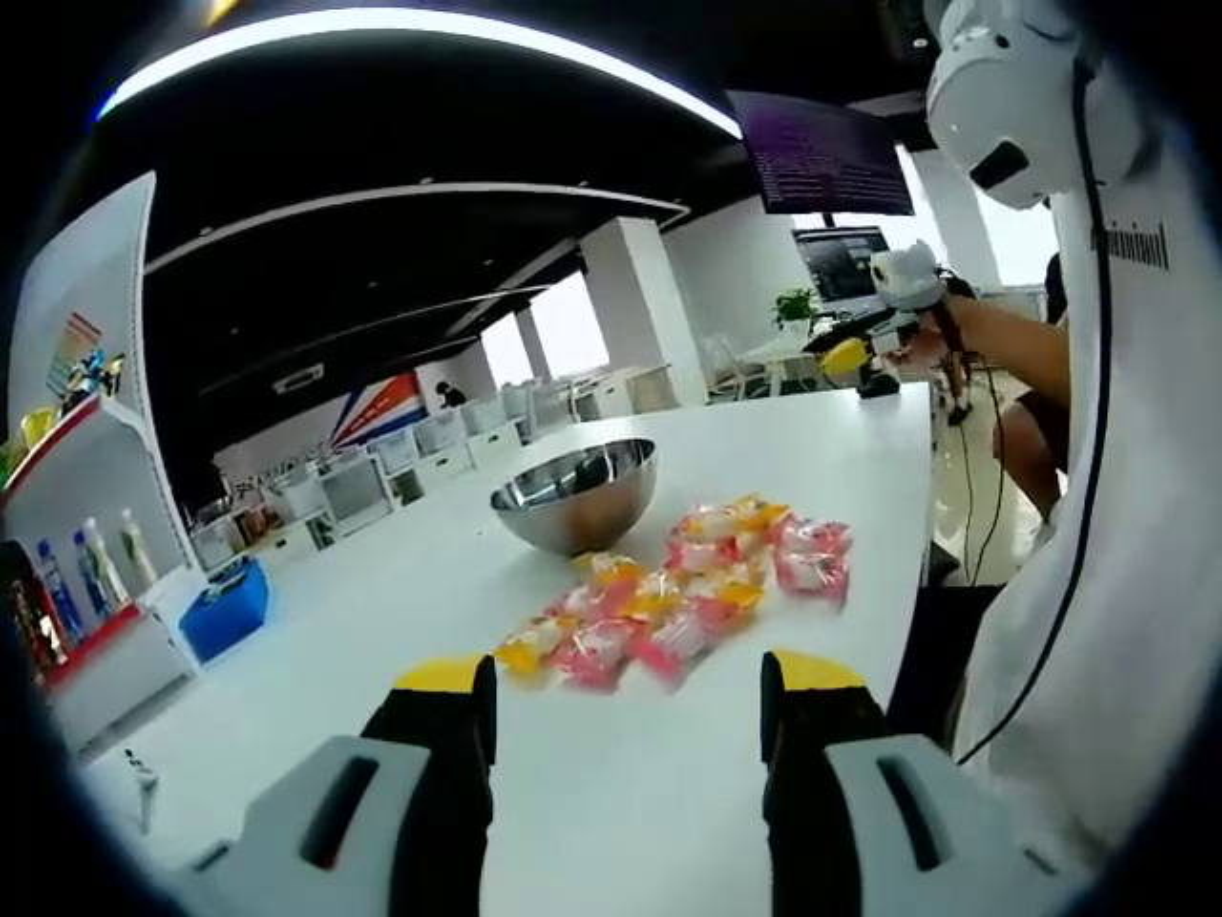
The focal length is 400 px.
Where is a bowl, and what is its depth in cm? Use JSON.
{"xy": [579, 501], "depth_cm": 36.6}
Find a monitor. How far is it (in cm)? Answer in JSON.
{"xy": [837, 253], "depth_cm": 87.6}
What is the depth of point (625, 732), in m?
0.198
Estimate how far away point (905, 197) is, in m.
0.770
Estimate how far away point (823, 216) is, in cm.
88.7
